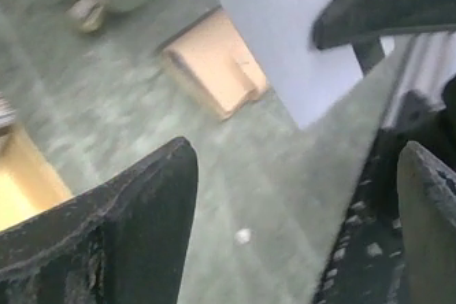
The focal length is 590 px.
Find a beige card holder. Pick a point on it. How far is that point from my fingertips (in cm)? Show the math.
Where the fingertips would meet: pixel (294, 151), depth ~ 14.9 cm
Beige card holder: pixel (210, 60), depth ~ 50.5 cm
Ahead = object depth - fingertip depth = 50.5 - 14.9 = 35.6 cm
Right of the fingertips ~ -8.7 cm
Down from the fingertips ~ -3.5 cm
Total distance = sqrt(ahead**2 + right**2 + down**2) = sqrt(35.6**2 + (-8.7)**2 + (-3.5)**2) = 36.8 cm
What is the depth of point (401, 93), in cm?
69.0
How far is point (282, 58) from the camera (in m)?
0.205
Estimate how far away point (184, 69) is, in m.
0.496
